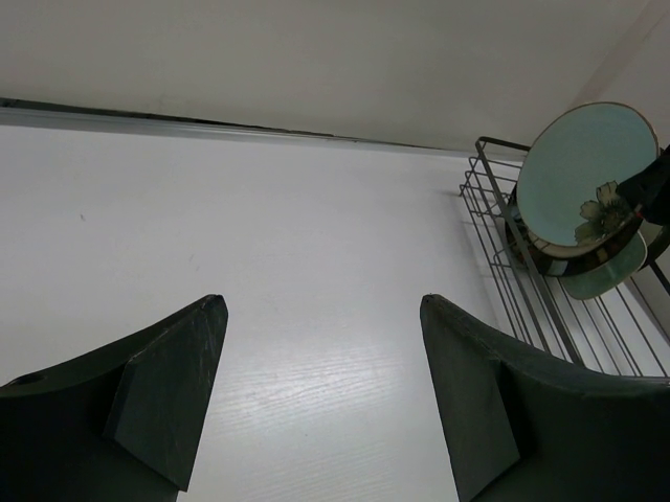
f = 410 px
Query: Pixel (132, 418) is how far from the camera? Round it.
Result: 0.08m.
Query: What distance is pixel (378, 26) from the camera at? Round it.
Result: 0.60m.
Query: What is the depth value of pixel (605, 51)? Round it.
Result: 0.77m.
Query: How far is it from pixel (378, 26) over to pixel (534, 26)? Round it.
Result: 0.28m.
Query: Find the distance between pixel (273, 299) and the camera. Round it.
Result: 0.49m.
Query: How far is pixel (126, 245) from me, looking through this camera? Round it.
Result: 0.47m.
